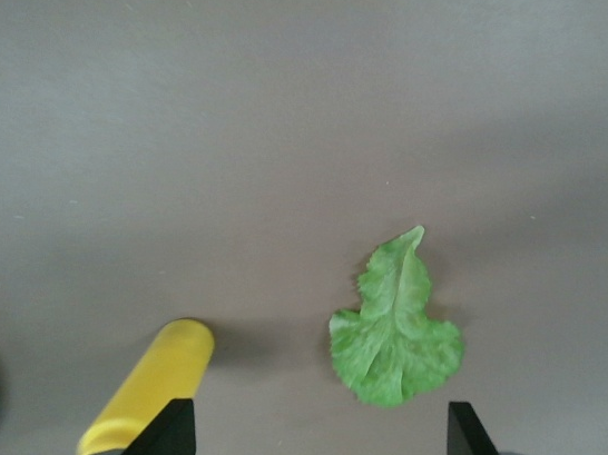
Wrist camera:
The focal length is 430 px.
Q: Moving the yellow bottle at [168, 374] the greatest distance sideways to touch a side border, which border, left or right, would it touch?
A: right
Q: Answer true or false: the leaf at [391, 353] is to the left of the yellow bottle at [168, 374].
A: false
